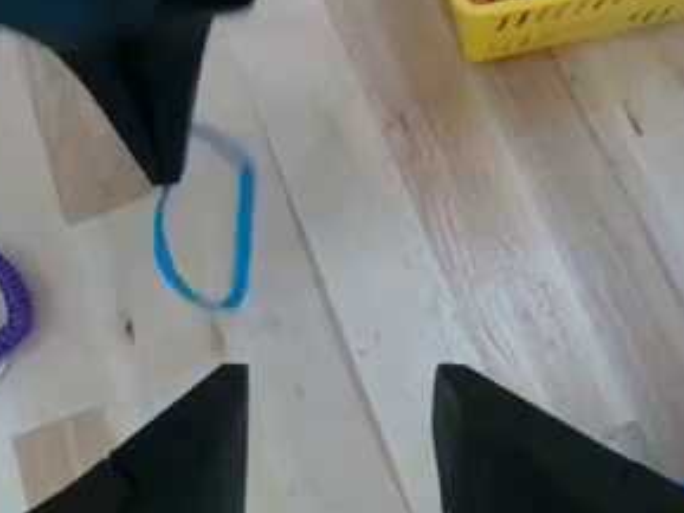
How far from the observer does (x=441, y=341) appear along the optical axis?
0.29 meters

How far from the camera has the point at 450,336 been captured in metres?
0.29

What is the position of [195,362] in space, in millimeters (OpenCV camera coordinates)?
(-57, 41, 291)

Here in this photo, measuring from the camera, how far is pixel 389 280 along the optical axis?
0.30 metres

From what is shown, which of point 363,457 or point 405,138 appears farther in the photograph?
point 405,138

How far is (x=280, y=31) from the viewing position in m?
0.33

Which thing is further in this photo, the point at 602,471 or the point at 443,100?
the point at 443,100

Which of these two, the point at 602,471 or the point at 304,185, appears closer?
the point at 602,471

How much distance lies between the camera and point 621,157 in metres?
0.31

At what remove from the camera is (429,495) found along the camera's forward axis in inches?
10.98

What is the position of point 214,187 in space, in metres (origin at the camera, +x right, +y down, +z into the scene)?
(-0.053, -0.028, 0.310)

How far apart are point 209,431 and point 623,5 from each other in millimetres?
266

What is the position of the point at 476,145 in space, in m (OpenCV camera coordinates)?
(0.053, -0.044, 0.314)

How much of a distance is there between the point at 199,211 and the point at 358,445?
111 millimetres

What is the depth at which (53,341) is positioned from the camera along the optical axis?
293 mm

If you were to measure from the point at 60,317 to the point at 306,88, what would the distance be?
0.451ft

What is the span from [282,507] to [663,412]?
0.464 ft

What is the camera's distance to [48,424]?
0.934 ft

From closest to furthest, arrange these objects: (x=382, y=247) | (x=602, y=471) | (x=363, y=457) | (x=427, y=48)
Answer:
(x=602, y=471)
(x=363, y=457)
(x=382, y=247)
(x=427, y=48)

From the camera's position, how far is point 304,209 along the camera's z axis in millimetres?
308

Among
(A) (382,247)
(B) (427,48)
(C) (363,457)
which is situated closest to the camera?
(C) (363,457)

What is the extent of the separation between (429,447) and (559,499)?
8.61 inches

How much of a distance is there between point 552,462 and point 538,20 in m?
0.24
